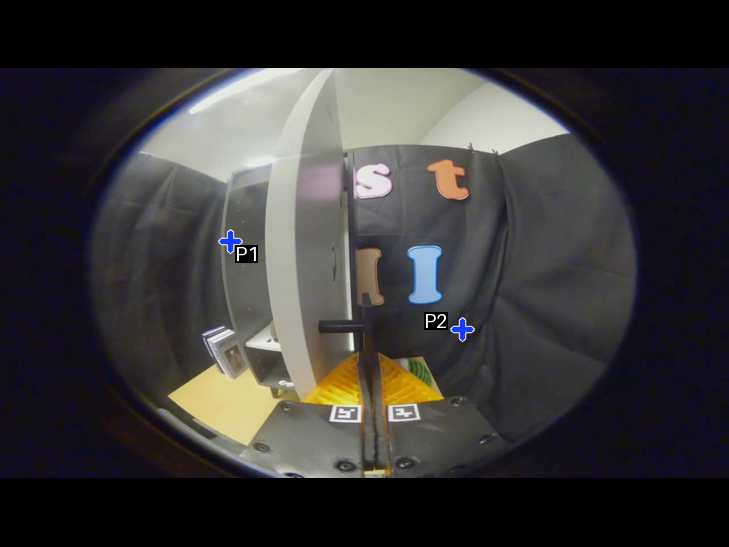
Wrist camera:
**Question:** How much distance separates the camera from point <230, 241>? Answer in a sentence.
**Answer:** It's roughly 0.416 m from the lens.

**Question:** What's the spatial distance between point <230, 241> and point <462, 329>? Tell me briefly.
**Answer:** Roughly 1.076 m.

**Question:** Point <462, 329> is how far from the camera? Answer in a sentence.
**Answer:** That's 0.859 m.

